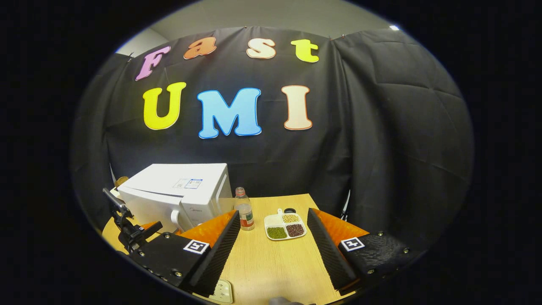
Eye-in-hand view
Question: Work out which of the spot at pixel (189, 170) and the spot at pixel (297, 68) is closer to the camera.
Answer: spot at pixel (189, 170)

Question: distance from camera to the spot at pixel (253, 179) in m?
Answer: 0.76

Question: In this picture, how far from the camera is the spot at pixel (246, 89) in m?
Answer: 0.65

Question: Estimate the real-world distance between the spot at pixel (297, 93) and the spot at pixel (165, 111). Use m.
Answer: 0.79

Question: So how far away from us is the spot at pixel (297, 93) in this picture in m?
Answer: 0.69

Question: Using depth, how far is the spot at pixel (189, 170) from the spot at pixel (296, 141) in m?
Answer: 0.57

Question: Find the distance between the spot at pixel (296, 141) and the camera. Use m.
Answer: 0.74

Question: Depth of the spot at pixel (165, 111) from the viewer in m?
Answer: 0.57

